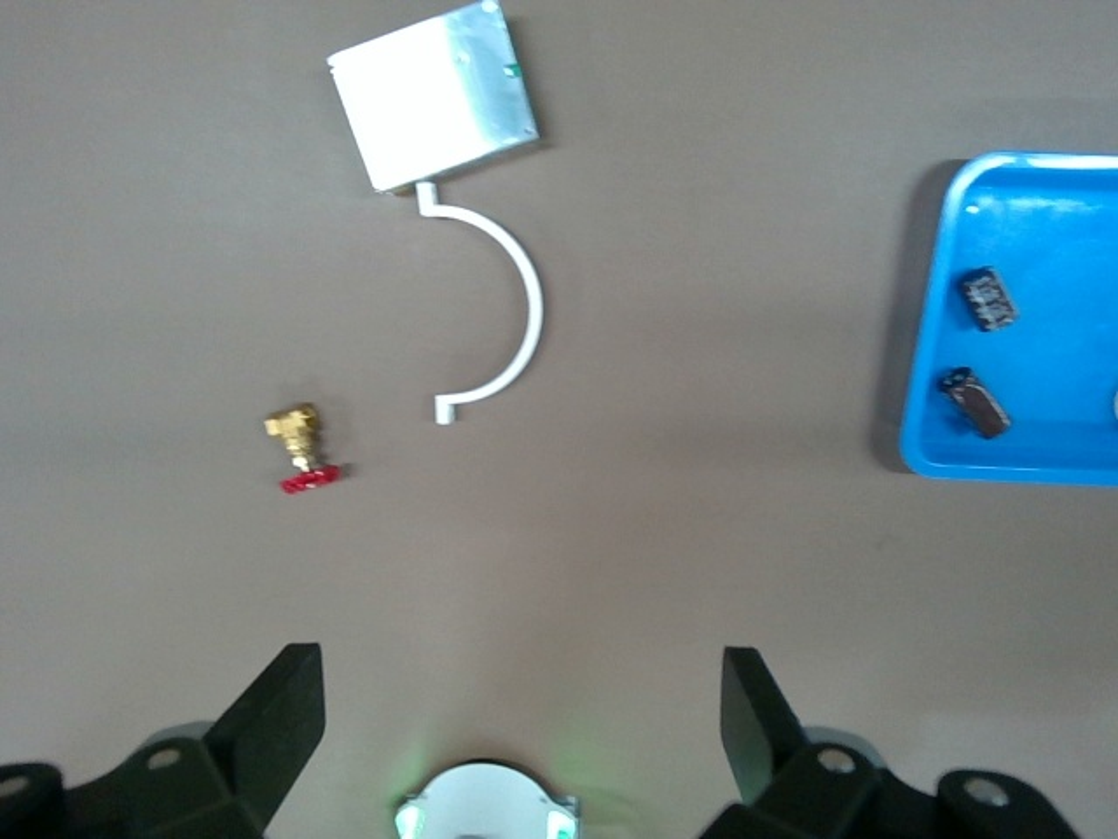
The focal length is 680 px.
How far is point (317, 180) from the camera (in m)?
0.551
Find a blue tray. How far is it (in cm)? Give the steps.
Pixel: (1026, 214)
Endpoints: (1009, 152), (1009, 479)
Size in the image = 479 - 152 = 327 px
Real size ≈ 26.6 cm
Distance from the camera = focal length * real size / size in the image = 680 * 26.6 / 327 = 55.3 cm
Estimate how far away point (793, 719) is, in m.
0.119
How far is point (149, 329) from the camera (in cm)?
58.8
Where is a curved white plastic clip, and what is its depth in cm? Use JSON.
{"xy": [425, 191], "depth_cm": 53.0}
